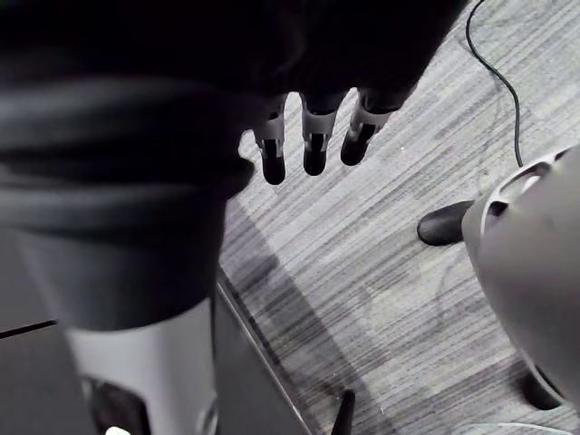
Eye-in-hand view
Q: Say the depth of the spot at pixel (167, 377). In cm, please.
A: 6.8
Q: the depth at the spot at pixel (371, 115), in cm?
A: 12.2
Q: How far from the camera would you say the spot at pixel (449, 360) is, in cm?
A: 53.9
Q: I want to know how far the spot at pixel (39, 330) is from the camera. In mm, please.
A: 212
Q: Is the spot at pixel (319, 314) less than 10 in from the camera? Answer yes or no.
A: no
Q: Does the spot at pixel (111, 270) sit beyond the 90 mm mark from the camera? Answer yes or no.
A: no
